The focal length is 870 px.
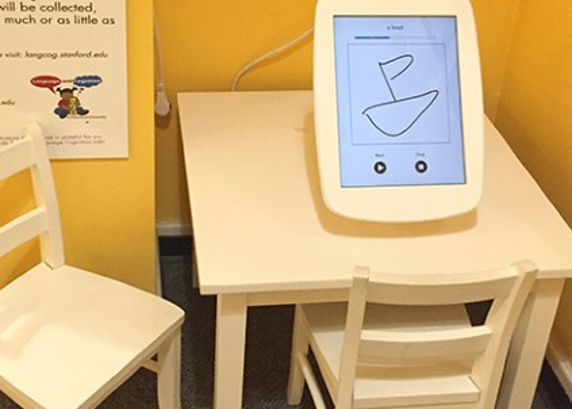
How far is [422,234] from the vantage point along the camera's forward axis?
5.86 feet

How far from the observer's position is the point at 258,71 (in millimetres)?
2285

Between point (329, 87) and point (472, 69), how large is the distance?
0.31 m

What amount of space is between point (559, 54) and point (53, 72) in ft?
3.84

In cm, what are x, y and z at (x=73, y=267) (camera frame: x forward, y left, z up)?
(199, 49, -14)

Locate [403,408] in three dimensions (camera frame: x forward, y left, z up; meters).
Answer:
(1.71, -0.22, -0.39)

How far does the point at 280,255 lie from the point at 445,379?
405 mm

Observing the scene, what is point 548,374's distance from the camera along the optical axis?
2211 mm

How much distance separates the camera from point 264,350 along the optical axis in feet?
7.58

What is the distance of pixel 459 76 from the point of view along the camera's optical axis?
1801 mm

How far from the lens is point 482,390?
1707mm

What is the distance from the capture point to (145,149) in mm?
1894

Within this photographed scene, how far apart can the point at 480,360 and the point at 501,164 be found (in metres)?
0.52

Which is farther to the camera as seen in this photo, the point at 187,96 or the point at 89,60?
the point at 187,96

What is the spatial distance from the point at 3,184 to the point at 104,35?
17.2 inches

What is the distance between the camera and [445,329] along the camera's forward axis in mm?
1733

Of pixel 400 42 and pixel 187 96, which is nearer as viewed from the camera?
pixel 400 42

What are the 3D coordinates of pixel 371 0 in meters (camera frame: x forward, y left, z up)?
(1.75, -0.17, 0.41)

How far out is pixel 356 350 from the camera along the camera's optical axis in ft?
5.12

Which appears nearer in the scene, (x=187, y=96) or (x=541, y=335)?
(x=541, y=335)

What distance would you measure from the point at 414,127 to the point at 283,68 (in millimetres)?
614
